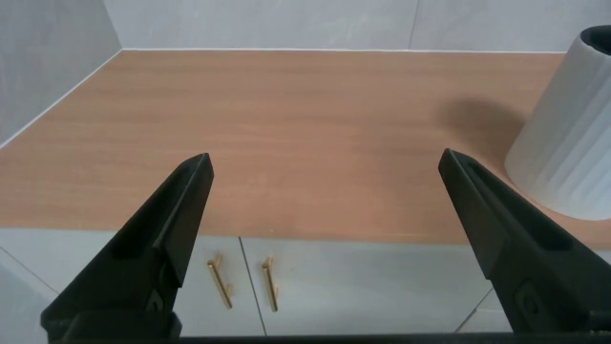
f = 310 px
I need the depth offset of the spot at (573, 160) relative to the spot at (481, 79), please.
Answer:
-34.3 cm.
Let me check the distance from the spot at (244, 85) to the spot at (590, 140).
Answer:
60.5 cm.
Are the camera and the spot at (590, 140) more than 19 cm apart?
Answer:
Yes.
